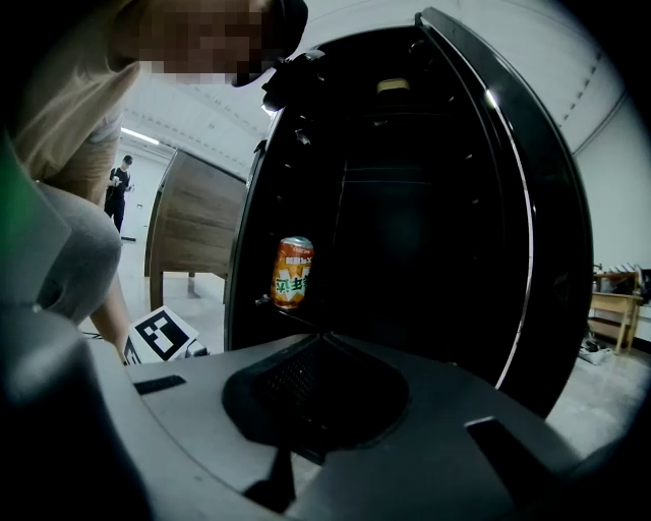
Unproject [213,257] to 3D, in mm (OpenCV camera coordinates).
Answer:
(-547, 5, 649)

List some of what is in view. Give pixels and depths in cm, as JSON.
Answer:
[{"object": "wooden cabinet", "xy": [198, 225], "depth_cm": 57.4}]

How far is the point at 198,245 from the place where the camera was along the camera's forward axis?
58.1cm

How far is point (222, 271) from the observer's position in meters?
0.701

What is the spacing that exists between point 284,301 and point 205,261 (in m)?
0.642

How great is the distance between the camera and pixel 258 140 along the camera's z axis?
281.1 centimetres

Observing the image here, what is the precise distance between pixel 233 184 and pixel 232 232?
0.855 feet

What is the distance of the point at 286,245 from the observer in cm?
22.0

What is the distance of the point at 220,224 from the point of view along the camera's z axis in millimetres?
674

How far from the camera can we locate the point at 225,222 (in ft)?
2.302

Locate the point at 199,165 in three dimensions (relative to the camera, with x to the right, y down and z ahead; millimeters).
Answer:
(-573, -419, 519)

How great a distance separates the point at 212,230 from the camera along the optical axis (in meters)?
0.635

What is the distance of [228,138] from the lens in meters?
2.638
